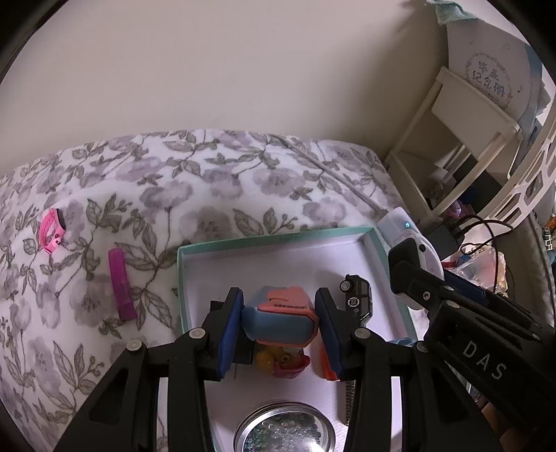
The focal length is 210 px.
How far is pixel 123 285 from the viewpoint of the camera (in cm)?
17.1

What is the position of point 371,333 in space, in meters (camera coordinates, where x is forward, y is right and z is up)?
(0.076, 0.039, -0.039)

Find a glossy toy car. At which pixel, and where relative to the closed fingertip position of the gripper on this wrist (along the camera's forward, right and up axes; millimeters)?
(358, 296), offset (65, 80, -21)

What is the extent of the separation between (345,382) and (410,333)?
0.315 feet

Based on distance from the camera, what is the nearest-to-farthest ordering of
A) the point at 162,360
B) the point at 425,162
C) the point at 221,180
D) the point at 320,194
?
the point at 162,360 → the point at 221,180 → the point at 320,194 → the point at 425,162

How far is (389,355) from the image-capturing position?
0.068m

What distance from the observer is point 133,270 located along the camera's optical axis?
0.189 meters

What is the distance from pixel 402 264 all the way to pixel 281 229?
0.160 m

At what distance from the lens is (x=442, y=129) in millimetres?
402

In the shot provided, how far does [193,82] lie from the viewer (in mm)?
262

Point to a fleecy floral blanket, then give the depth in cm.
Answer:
(208, 180), 27.1 cm

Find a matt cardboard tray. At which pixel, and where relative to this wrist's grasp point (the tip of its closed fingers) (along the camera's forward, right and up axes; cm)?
(278, 239), offset (9.2, 0.1, 3.4)

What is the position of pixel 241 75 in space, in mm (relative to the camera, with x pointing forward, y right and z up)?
(275, -59, 271)

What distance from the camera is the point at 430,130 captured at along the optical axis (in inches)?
15.84

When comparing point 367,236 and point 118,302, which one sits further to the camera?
point 367,236

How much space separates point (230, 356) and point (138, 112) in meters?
0.403

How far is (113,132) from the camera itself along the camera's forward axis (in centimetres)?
27.6

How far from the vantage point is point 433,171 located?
0.531m

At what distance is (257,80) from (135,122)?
232 mm
